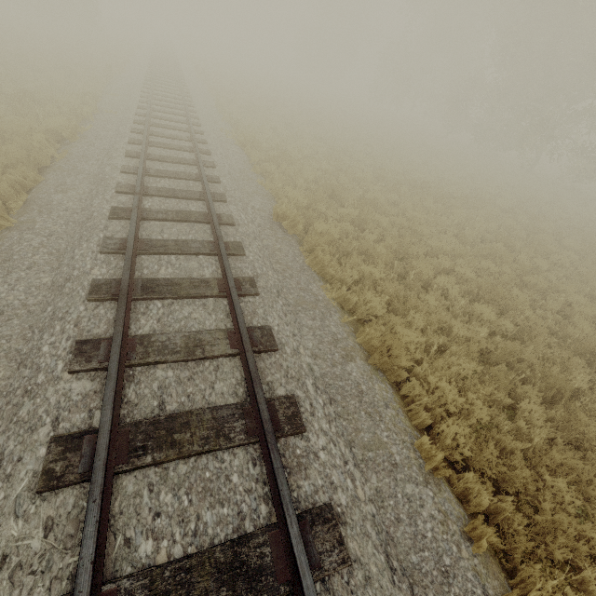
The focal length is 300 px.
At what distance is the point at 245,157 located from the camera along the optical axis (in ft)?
38.1

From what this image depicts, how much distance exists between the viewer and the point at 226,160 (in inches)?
419

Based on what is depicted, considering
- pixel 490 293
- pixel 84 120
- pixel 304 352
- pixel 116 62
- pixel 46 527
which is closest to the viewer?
pixel 46 527

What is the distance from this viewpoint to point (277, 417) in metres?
3.49

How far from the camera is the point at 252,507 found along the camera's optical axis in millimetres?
2818

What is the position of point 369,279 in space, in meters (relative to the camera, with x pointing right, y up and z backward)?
(1.72, 0.44, -7.20)

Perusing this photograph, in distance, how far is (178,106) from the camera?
14.3 m

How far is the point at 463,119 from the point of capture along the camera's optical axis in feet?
99.6

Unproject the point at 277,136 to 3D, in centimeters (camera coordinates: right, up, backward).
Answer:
(-107, 865, -1595)

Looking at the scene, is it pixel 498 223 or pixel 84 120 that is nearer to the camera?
pixel 84 120

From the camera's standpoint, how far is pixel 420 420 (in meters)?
4.38

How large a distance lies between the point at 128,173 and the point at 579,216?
23.4 metres

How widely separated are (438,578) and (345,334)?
3181mm

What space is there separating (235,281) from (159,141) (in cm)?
790

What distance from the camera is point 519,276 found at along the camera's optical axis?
9297 mm

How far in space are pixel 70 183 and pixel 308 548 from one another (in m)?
8.39

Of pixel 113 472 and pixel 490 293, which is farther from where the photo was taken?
pixel 490 293

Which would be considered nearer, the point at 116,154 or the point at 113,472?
the point at 113,472

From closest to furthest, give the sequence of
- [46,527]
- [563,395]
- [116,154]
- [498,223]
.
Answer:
1. [46,527]
2. [563,395]
3. [116,154]
4. [498,223]

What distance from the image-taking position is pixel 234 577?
239 cm

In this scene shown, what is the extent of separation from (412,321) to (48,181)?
28.6 feet

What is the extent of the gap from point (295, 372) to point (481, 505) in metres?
2.83
